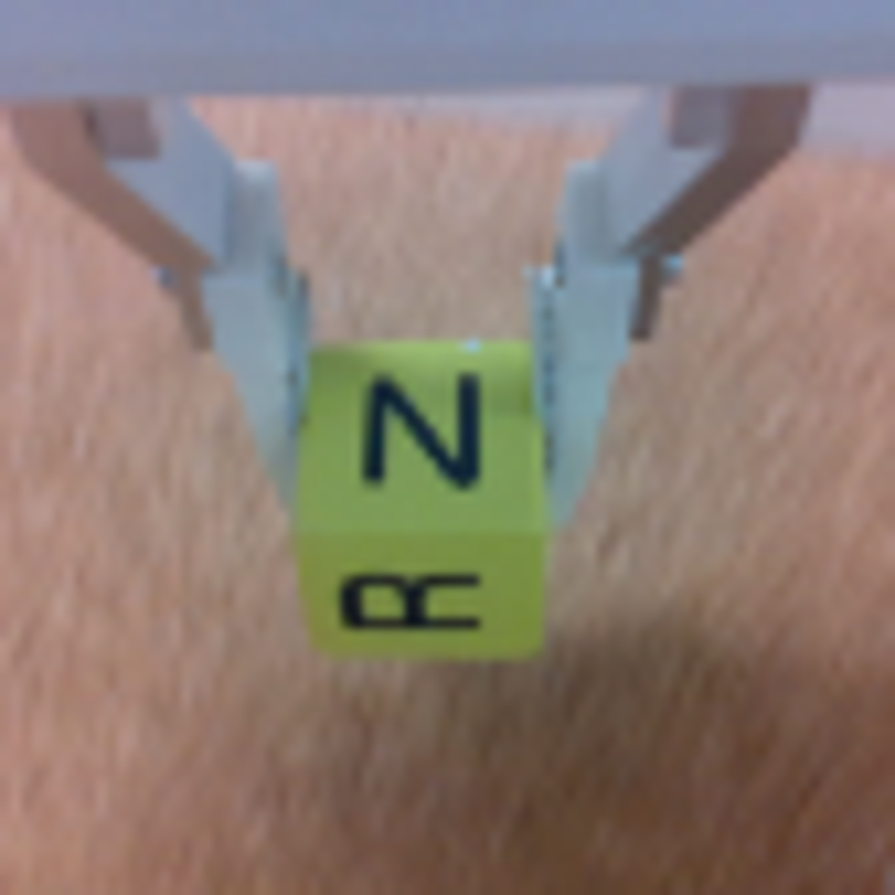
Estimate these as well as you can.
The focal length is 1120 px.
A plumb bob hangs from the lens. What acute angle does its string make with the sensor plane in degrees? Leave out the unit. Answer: 49
